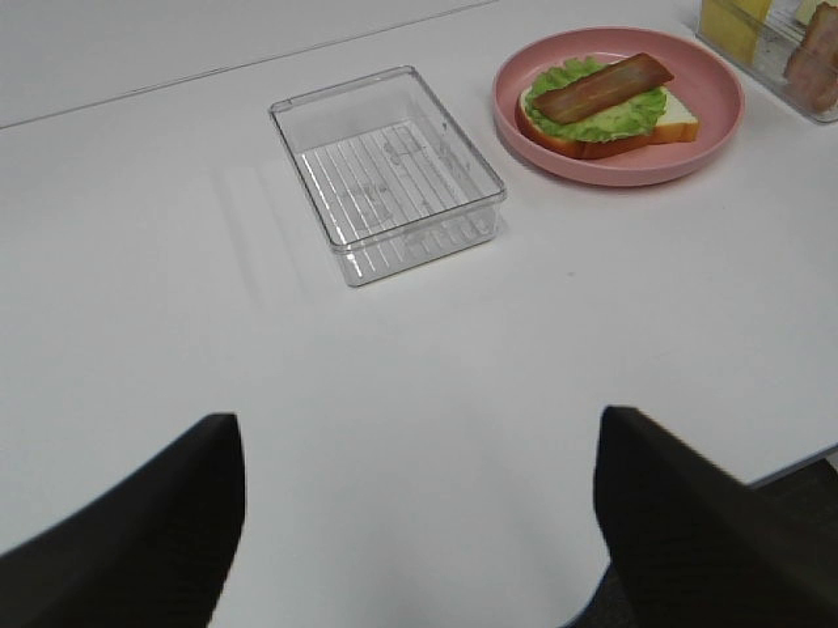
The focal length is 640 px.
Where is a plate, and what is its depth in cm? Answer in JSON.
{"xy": [705, 85], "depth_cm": 57.6}
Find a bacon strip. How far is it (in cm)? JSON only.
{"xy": [638, 72], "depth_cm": 56.5}
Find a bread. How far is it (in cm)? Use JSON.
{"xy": [676, 124], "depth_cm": 53.6}
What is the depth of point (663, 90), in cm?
55.6
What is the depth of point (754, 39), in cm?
59.0
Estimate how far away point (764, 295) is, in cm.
44.7
